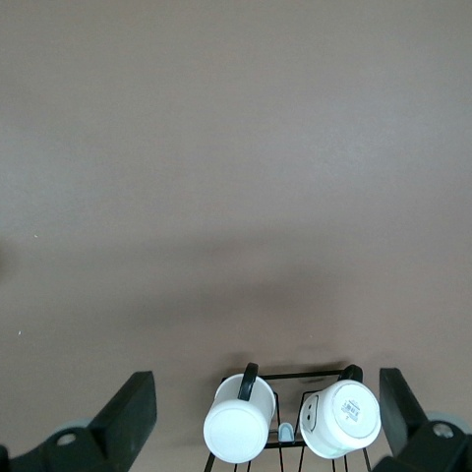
The cup located at (239,417), relative to the gripper: left side or right side? Reply in plain English. Answer: For the cup located at (239,417), it's left.
How much more forward travel do the fingers need to be level with the cup located at (239,417), in inches? Reply in plain English. Answer: Approx. 12 inches.
Figure out if the end effector must move up or down in its own image frame to point at the cup located at (239,417). Reply in plain English. Answer: Looks like down.
